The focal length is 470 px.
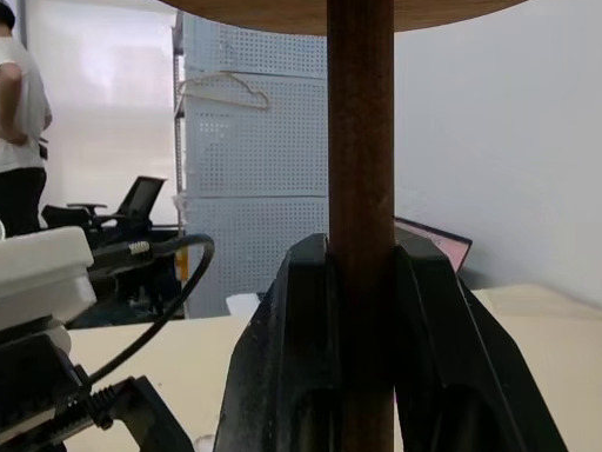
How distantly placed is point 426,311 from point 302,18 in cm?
8.5

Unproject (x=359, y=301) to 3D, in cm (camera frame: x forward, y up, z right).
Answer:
(8.2, -1.3, 1.0)

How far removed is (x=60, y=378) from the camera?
163 millimetres

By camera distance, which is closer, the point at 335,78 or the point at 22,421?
the point at 335,78

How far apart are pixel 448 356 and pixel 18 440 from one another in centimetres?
17.8

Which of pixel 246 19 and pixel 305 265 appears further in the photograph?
pixel 246 19

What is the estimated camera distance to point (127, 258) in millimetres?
181

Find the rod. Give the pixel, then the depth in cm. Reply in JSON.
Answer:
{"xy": [361, 98], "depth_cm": 8.2}

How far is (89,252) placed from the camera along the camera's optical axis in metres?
0.159

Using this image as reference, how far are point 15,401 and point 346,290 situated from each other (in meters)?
0.130

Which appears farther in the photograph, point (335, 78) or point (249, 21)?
point (249, 21)

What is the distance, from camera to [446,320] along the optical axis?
0.216 feet

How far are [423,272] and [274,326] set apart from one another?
25mm

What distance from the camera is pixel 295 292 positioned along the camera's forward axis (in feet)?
0.240

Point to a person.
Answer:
(4,121)

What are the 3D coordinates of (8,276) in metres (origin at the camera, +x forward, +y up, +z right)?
(0.138, -0.015, -0.086)

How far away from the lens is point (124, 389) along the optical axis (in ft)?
0.638

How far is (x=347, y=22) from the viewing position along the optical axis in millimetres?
83

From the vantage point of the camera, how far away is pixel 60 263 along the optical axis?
0.491 ft
